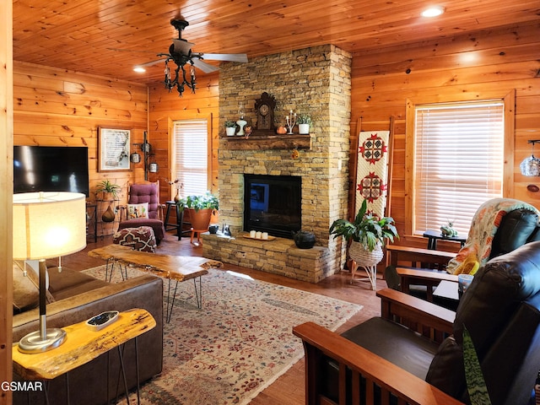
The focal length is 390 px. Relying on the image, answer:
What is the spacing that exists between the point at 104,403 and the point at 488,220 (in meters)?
2.87

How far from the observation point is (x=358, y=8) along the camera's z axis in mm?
3463

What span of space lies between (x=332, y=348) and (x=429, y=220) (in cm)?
347

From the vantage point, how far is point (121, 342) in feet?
5.56

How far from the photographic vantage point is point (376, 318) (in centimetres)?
224

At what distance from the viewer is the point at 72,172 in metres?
6.41

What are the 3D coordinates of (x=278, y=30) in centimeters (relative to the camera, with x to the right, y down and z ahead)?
(9, -183, 412)

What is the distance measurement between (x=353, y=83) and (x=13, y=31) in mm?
4003

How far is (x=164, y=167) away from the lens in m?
7.47

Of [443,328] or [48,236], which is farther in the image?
[443,328]

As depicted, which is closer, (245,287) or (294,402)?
(294,402)

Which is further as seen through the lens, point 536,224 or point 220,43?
point 220,43

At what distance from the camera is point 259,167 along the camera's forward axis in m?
5.33

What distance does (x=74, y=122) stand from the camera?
656 centimetres

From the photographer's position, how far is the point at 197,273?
332 cm

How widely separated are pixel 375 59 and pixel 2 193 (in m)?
4.58

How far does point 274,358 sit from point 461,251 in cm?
175

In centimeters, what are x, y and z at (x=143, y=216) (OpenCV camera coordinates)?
(-216, 24, 657)

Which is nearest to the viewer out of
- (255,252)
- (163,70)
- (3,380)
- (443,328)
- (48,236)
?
(3,380)

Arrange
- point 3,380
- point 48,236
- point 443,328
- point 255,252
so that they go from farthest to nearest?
point 255,252 → point 443,328 → point 48,236 → point 3,380

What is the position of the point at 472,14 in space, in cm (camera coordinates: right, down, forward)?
(189, -175, 360)

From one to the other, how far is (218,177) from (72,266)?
7.99 feet

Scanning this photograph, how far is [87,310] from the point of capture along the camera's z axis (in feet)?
6.57
